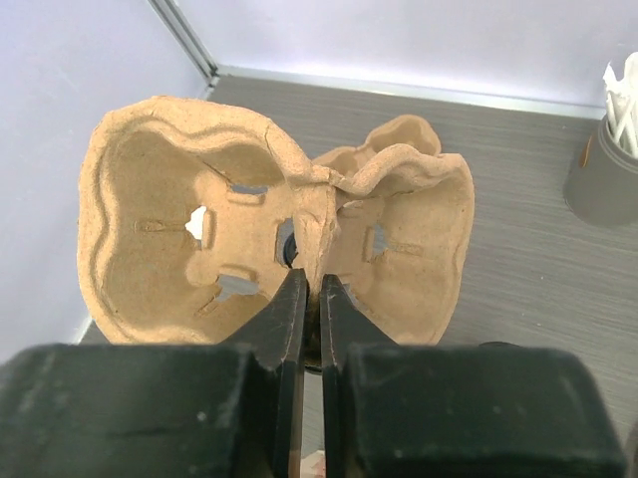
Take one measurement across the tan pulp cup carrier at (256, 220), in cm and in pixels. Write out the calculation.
Physical size ≈ 17.4 cm
Opposite edges: (79, 218), (472, 223)
Size in the image = sqrt((472 - 79)^2 + (223 - 218)^2) = 393 px
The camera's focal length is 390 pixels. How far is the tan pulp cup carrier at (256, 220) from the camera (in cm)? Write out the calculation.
Distance from the camera = focal length * physical size / size in the image = 390 * 17.4 / 393 = 17.3 cm
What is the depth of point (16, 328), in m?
0.648
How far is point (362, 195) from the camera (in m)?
0.139
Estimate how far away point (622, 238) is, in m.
0.520
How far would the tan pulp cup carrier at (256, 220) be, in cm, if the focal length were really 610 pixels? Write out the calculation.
Distance from the camera = focal length * physical size / size in the image = 610 * 17.4 / 393 = 27.0 cm
